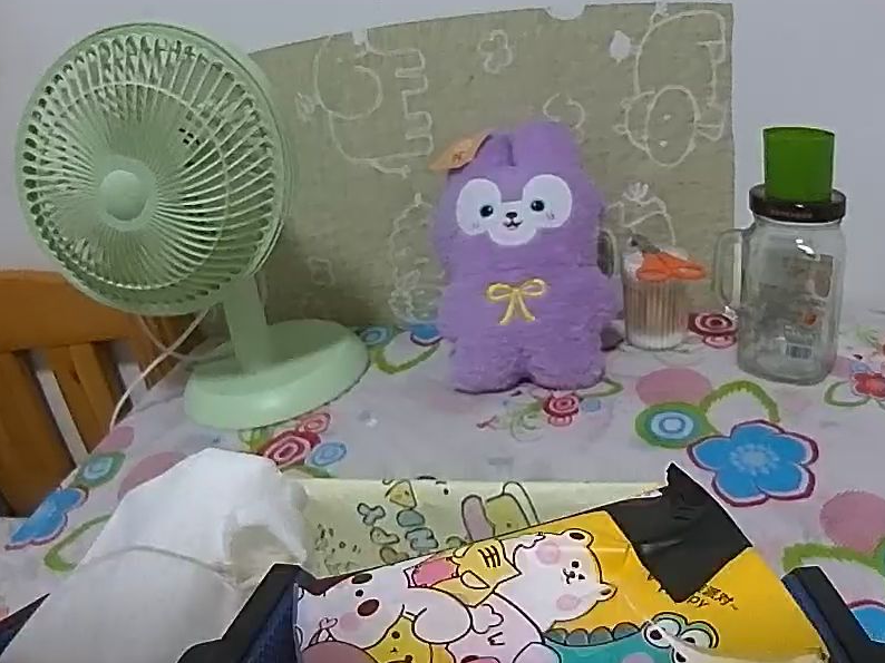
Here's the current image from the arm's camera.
> Is the list [the green desk fan, the purple plush rabbit] already sorted by image x from smallest to largest, with x growing rightward?
Yes.
> Which sideways nudge to the green desk fan is the risky one with the purple plush rabbit nearby, right or left from the camera's view?
Right.
> Suppose the picture is drawn on a screen starting at its top row. Which shows up first, the purple plush rabbit or the green desk fan?
The green desk fan.
> Which side of the photo, bottom or top, should a crop start from so that the green desk fan disappears before the purple plush rabbit?
Top.
> Which way should the white cloth located at column 164, row 577 slide to get closer to the centre of the photo, right or left?
Right.
